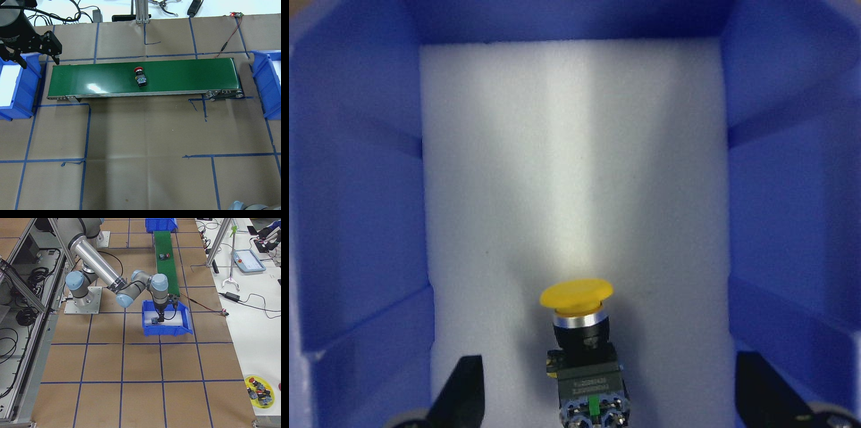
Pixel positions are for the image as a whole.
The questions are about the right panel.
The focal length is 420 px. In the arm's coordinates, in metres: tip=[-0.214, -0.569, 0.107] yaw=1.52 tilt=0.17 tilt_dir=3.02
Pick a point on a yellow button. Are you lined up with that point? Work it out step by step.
Yellow button: at (579, 342)
Spot straight below the gripper: (599, 333)
Gap right in the picture ≈ -0.010 m
Gap up in the picture ≈ -0.006 m
Picture right, in the arm's axes = (cos(yaw), sin(yaw)) = (cos(1.52), sin(1.52)) = (0.051, 0.999)
Picture up, in the arm's axes = (-sin(yaw), cos(yaw)) = (-0.999, 0.051)
Move = gap right * picture right + gap up * picture up = -0.010 * (0.051, 0.999) + (-0.006) * (-0.999, 0.051) = (0.005, -0.010) m
Target = tip + move = (-0.214, -0.569) + (0.005, -0.010) = (-0.209, -0.579) m
Distance to move = sqrt(0.005^2 + (-0.010)^2) = 0.011 m
Lined up (within 0.02 m)? 0.011 < 0.02, so yes
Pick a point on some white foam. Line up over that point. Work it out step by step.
White foam: at (575, 152)
Spot straight below the gripper: (599, 333)
Gap right in the picture ≈ -0.010 m
Gap up in the picture ≈ 0.098 m
Picture right, in the arm's axes = (cos(yaw), sin(yaw)) = (cos(1.52), sin(1.52)) = (0.051, 0.999)
Picture up, in the arm's axes = (-sin(yaw), cos(yaw)) = (-0.999, 0.051)
Move = gap right * picture right + gap up * picture up = -0.010 * (0.051, 0.999) + 0.098 * (-0.999, 0.051) = (-0.098, -0.005) m
Target = tip + move = (-0.214, -0.569) + (-0.098, -0.005) = (-0.312, -0.574) m
Distance to move = sqrt((-0.098)^2 + (-0.005)^2) = 0.098 m
Lined up already (within 0.02 m)? 0.098 >= 0.02, so no
